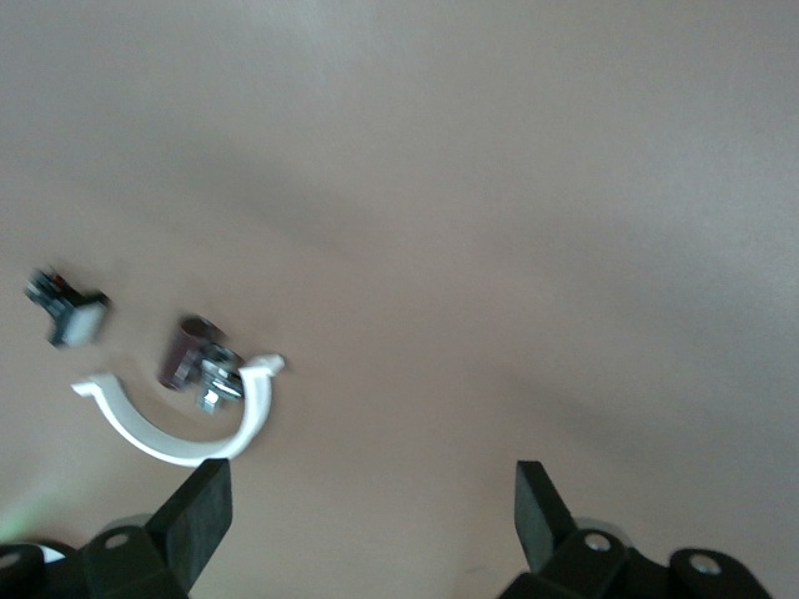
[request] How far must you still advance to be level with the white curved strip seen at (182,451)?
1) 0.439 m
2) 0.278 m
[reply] 2) 0.278 m
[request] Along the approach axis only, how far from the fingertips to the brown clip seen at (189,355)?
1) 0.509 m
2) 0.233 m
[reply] 2) 0.233 m
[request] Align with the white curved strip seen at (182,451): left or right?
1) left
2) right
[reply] 1) left
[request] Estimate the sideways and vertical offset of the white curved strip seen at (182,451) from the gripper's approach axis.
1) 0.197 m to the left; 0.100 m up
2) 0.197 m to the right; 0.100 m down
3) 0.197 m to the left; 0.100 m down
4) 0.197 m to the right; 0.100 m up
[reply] 3) 0.197 m to the left; 0.100 m down
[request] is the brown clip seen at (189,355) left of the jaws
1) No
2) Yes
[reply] 2) Yes
